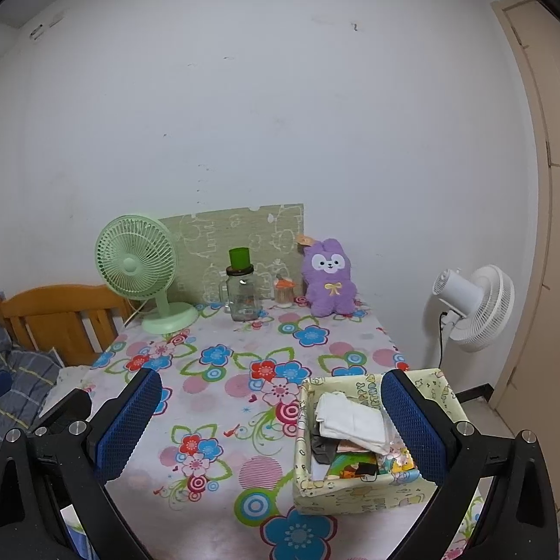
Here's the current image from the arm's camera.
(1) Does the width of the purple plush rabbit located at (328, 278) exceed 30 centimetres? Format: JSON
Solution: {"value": false}
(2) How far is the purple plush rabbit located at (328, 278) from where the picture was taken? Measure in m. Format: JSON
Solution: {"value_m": 0.672}
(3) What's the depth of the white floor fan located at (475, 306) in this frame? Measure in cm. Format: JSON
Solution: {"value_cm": 61.7}
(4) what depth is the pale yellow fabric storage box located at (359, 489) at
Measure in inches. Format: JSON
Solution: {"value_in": 7.0}
